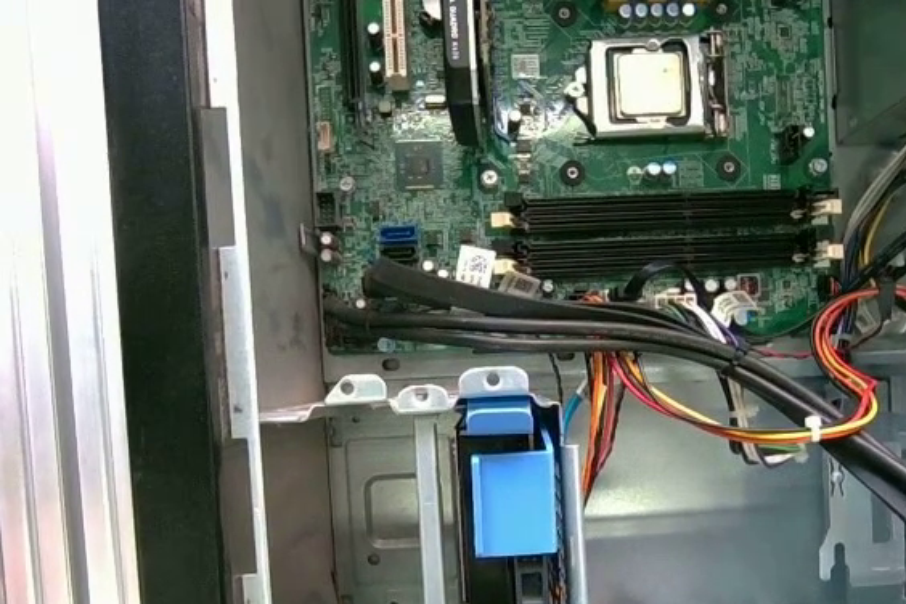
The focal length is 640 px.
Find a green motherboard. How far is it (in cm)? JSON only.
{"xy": [391, 164], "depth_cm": 29.6}
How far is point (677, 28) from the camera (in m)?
0.30
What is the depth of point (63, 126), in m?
0.31
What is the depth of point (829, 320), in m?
0.28
